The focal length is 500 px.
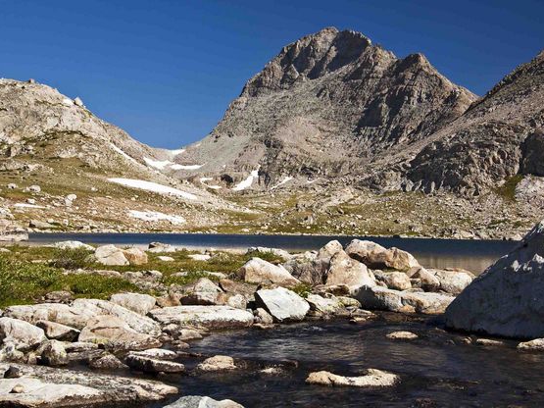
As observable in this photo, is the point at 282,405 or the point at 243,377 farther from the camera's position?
the point at 243,377

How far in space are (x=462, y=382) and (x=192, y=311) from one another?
15.2m

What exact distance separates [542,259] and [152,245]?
5364 centimetres

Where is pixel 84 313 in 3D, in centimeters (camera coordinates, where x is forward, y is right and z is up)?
(2363, -882, -515)

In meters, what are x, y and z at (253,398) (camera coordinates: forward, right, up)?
(16.28, -0.61, -6.32)

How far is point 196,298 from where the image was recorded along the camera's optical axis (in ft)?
100

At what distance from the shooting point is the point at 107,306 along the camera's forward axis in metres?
25.3

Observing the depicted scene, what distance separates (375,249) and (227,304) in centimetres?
2465

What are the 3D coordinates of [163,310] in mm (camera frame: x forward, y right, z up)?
(27526, -5971, -5841)

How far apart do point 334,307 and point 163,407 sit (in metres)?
20.2

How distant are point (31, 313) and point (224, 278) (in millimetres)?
18183

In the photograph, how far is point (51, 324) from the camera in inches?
854

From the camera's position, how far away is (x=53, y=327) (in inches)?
850

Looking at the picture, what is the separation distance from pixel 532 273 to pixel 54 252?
4183 centimetres

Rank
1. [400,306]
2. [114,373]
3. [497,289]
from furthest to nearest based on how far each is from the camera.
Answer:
[400,306]
[497,289]
[114,373]

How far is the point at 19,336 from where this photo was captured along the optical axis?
20.1 m

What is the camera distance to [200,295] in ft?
100

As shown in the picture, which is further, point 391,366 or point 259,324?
point 259,324

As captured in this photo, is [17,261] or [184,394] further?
[17,261]

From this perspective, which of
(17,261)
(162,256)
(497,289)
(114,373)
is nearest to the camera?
(114,373)

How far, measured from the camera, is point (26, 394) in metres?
14.5

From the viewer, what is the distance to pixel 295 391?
55.7 feet

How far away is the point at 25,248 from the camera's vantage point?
5730cm
